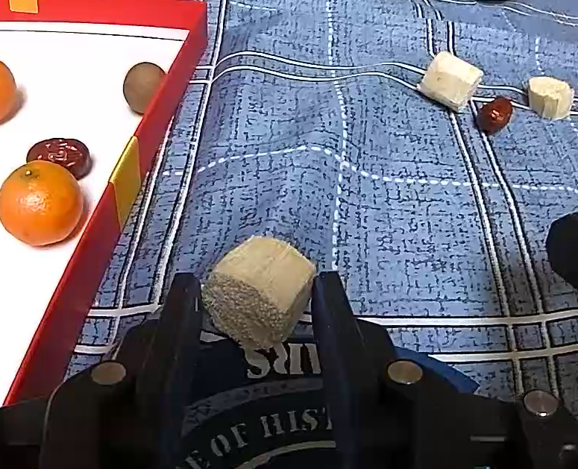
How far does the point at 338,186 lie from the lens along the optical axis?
0.191 m

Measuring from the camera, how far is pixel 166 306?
102mm

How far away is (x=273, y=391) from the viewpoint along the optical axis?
141mm

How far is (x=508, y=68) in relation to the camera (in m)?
0.270

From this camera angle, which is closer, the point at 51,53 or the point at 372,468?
the point at 372,468

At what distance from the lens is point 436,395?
77 mm

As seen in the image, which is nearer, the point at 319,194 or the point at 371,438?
the point at 371,438

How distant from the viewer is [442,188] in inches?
7.85

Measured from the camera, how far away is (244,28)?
0.861 feet

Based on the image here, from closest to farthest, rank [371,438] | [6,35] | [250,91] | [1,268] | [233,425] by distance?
[371,438]
[233,425]
[1,268]
[250,91]
[6,35]

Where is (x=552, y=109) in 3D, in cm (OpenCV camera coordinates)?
(15.8, -6.8, 23.5)

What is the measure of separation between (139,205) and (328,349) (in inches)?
4.63

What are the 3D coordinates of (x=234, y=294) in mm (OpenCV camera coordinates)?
(-14, 16, 120)

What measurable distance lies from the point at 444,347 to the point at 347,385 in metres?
0.085

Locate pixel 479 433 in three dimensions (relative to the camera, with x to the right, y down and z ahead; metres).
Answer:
(0.034, 0.037, 0.072)

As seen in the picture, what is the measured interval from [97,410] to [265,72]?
202 mm

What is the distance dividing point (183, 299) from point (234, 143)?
107mm

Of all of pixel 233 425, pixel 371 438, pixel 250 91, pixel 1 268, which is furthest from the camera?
pixel 250 91

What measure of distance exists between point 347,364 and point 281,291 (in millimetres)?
35

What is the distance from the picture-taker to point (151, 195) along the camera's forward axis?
0.186m

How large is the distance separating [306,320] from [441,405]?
0.084 metres

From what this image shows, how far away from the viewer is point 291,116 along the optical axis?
0.693 feet

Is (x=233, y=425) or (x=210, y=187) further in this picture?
(x=210, y=187)
